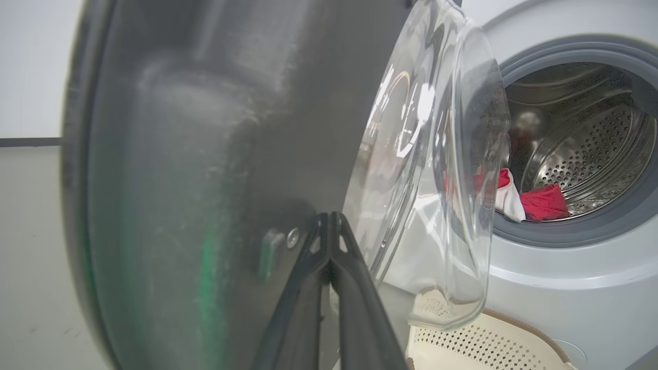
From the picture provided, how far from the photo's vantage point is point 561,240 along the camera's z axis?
412 millimetres

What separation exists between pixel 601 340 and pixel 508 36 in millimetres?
546

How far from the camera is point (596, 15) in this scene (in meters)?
0.289

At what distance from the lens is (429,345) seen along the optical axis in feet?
1.825

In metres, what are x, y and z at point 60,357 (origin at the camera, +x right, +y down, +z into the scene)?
(-0.492, 0.329, 0.434)

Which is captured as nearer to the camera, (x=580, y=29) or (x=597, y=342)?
(x=580, y=29)

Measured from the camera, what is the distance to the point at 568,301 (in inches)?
16.61

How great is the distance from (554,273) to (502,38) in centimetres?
40.8

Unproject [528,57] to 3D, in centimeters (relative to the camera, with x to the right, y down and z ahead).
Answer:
(28.2, -17.1, 34.1)

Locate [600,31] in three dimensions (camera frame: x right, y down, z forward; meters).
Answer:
(0.346, -0.188, 0.293)

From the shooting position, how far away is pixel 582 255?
40.2cm

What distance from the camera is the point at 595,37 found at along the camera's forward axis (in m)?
0.298

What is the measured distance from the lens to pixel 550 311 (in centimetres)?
44.4

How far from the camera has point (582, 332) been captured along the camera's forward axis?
0.427 metres

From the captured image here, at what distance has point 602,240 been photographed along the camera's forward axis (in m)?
0.378

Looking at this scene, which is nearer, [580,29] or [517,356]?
[580,29]

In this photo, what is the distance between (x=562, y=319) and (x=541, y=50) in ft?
1.527

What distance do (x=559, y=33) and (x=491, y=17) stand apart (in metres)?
0.088

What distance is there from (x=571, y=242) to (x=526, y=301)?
14.4 cm

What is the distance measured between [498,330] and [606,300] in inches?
7.39

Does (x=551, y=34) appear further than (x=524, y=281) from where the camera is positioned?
No
